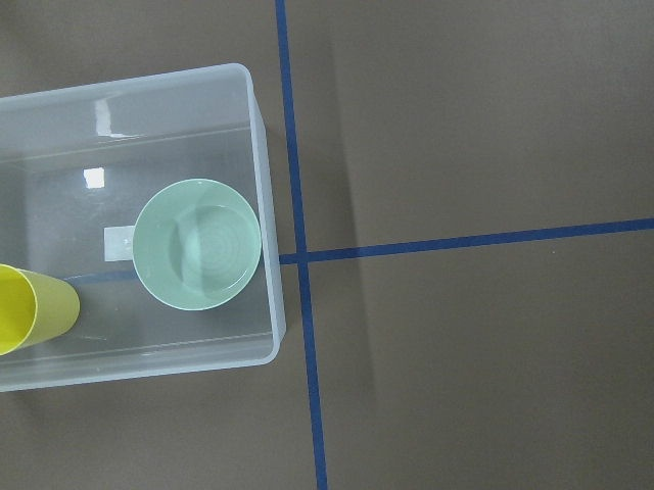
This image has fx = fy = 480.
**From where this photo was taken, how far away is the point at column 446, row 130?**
474 mm

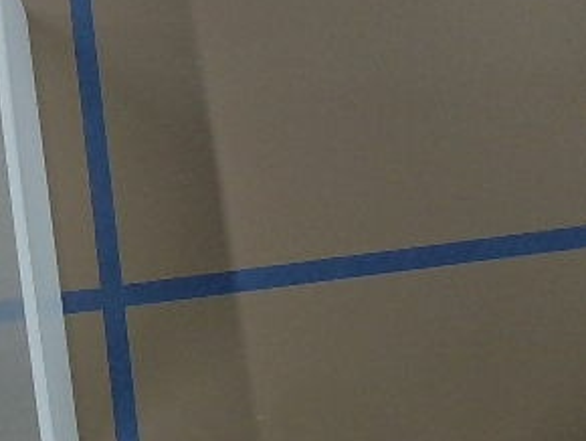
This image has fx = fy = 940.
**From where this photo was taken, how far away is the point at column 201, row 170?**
431 mm

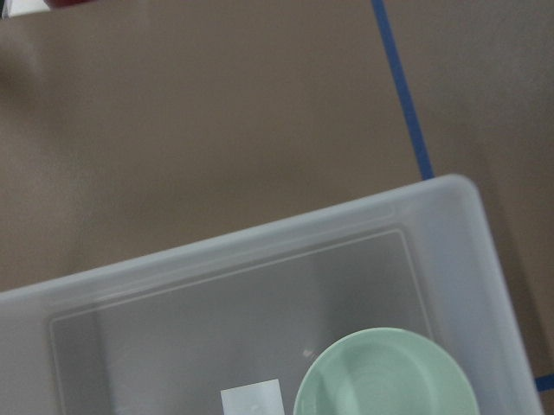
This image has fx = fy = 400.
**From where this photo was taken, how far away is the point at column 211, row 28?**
408 mm

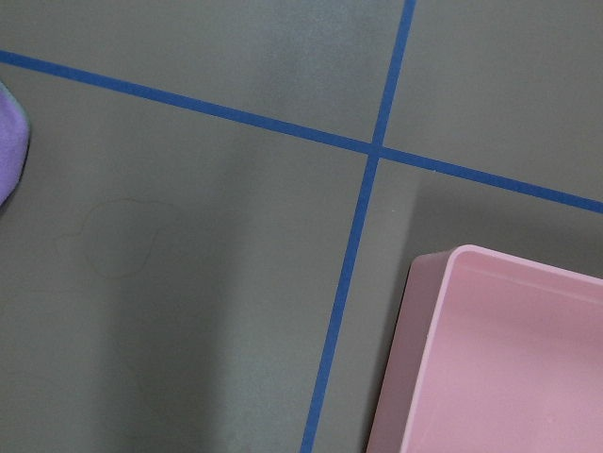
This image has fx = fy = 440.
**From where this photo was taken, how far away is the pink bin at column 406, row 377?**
312 mm

